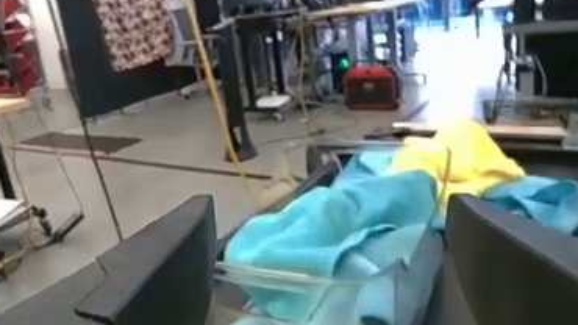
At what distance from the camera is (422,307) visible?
1.298 feet

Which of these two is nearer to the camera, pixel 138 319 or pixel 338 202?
pixel 138 319

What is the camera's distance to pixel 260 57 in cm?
418.8

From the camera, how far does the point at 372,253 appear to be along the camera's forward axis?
0.358 m

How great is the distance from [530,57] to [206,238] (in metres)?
1.306

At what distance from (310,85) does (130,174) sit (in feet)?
5.922

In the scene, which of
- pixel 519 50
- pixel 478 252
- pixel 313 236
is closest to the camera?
pixel 478 252

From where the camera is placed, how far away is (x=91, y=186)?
3.355m

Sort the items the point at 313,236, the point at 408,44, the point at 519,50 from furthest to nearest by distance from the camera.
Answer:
the point at 408,44 > the point at 519,50 > the point at 313,236

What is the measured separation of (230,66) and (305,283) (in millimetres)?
3263

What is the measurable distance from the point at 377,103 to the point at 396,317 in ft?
12.703

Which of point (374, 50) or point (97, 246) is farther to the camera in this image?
point (374, 50)

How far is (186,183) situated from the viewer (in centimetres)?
315.3

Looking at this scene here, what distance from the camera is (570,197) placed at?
0.508 meters

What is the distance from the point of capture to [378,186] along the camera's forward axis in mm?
450

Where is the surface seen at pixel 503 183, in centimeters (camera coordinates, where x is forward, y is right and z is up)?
(57.3, 24.2, -2.3)

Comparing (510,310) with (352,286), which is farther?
(352,286)

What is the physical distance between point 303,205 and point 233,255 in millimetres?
78

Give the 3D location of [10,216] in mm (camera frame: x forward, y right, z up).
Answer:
(2520, -1400, -269)

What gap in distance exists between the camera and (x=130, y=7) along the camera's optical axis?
4.120 m

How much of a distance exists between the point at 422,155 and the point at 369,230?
24.4 centimetres

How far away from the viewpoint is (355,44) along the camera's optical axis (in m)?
4.485

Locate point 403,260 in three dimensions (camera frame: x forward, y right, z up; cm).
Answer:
(36.9, 8.3, -7.0)
